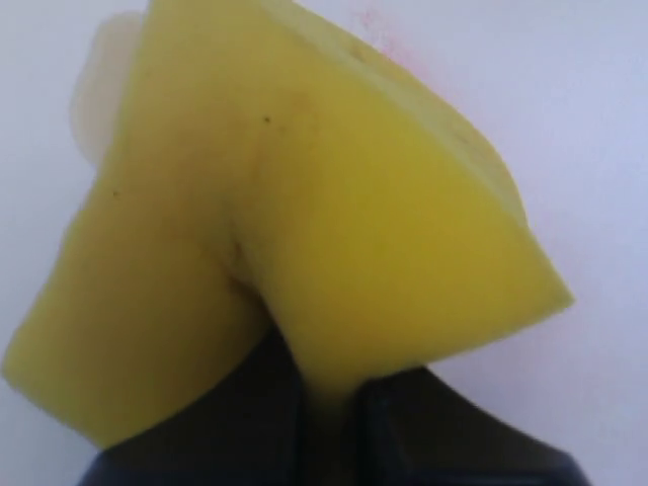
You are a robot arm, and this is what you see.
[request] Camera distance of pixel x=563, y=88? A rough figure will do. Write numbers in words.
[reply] Sixteen centimetres
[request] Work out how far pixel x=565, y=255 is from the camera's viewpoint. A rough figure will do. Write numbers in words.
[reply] Seventeen centimetres
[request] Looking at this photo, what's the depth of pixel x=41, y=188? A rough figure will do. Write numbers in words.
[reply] Twenty centimetres
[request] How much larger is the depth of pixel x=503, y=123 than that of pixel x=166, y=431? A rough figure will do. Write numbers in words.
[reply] Ten centimetres
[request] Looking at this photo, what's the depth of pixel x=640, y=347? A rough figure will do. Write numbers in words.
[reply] Sixteen centimetres
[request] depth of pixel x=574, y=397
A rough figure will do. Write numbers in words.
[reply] Seventeen centimetres
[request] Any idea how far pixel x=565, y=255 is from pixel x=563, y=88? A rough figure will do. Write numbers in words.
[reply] Five centimetres
